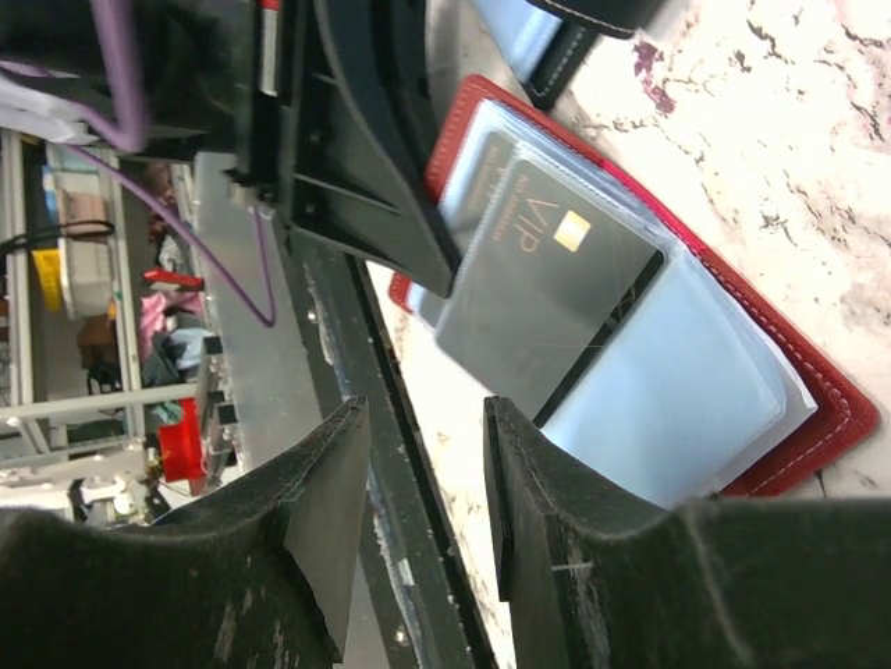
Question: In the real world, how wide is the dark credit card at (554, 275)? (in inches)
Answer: about 2.2in

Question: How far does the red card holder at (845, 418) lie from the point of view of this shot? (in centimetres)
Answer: about 12.1cm

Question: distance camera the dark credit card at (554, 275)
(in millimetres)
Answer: about 181mm

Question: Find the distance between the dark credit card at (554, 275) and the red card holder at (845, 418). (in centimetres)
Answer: about 8.9cm

